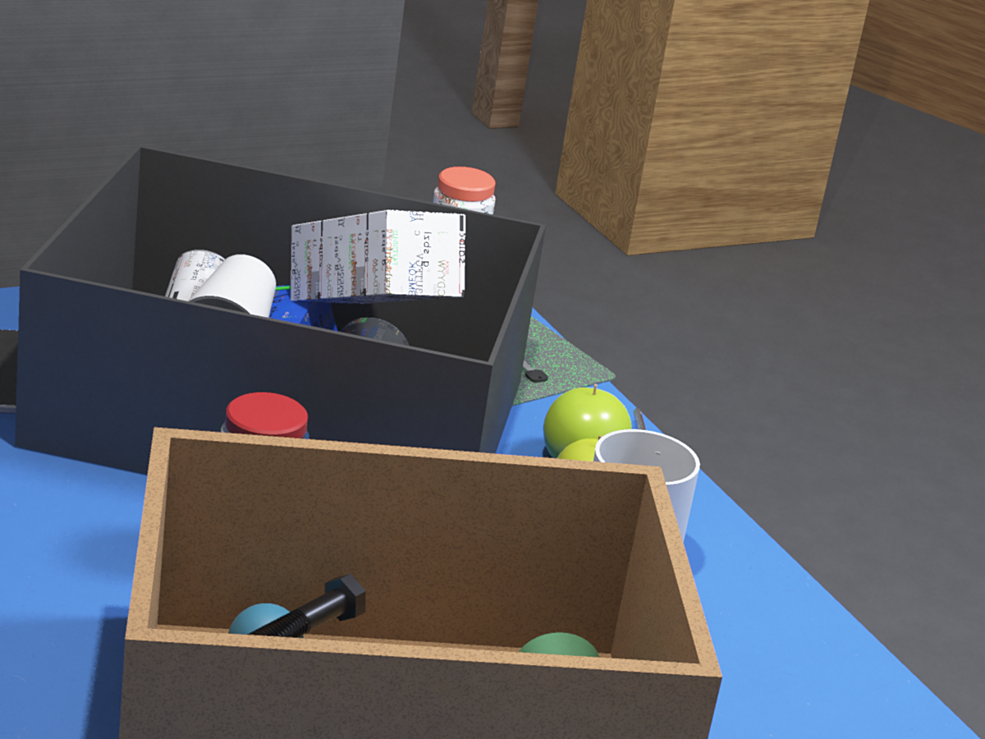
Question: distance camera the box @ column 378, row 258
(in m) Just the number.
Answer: 1.68

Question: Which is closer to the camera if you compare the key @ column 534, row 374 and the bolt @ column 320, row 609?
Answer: bolt

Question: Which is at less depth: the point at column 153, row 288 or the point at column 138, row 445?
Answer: point at column 138, row 445

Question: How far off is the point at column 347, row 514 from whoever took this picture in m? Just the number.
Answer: 1.50

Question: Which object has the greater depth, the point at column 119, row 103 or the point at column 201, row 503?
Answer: point at column 119, row 103

